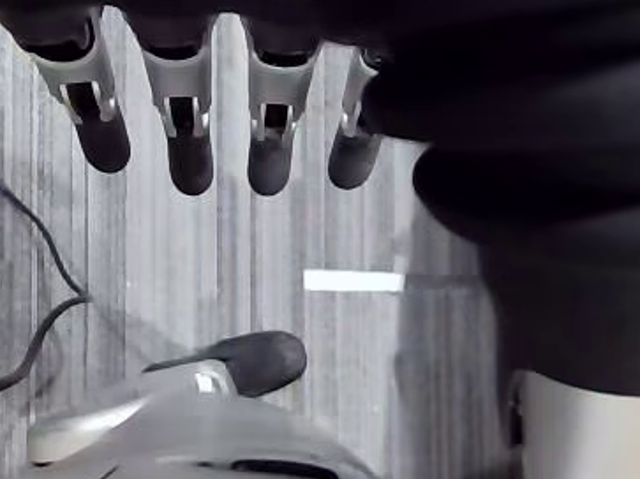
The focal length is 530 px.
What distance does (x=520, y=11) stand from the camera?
50 millimetres

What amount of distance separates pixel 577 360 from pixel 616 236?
0.018 meters

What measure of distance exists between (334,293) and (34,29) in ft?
1.946

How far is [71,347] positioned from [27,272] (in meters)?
0.094

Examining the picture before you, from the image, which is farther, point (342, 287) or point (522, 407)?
point (342, 287)

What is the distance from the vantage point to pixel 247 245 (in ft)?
2.123

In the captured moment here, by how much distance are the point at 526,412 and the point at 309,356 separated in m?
0.596

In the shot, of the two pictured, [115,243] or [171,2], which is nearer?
[171,2]

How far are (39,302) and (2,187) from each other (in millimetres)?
127

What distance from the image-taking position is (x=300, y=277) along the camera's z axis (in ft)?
2.183

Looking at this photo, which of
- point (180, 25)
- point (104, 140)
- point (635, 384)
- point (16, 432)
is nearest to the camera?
point (635, 384)

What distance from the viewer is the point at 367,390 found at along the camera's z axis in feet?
2.234

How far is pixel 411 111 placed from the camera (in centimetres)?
6.3

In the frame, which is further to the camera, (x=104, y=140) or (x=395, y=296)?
(x=395, y=296)

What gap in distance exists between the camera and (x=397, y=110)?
0.213ft

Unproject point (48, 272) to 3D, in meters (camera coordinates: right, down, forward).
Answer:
(-0.296, 0.036, 0.567)

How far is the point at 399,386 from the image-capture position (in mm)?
700

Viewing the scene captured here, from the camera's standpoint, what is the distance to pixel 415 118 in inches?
2.49

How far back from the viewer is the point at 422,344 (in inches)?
28.45

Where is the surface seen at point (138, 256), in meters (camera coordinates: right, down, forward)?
(-0.210, 0.020, 0.605)

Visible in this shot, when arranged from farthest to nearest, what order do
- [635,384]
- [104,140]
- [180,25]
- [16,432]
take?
[16,432], [104,140], [180,25], [635,384]

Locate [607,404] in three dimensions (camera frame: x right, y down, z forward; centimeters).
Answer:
(3.5, 2.0, 6.5)

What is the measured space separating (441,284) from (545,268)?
2.310 ft
